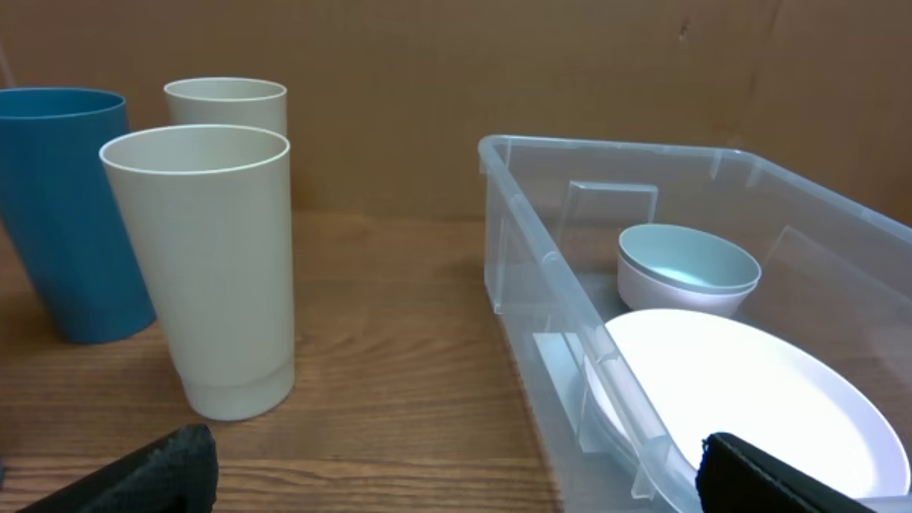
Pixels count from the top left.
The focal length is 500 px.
Turn this photo upside down. Is the separate blue cup at column 43, row 126 then to the left or right of the gripper?
Right

If you guide a person facing the camera toward the pale plate at column 727, row 380 by clock directions, with 12 straight ahead, is it closer to 3 o'clock or 9 o'clock?
9 o'clock

If you cut out the white cup at column 198, row 175 and the separate blue cup at column 43, row 126 and pasted them in a row reversing their left-to-right order, which would be leftmost, the separate blue cup at column 43, row 126 or the white cup at column 198, row 175?
The white cup

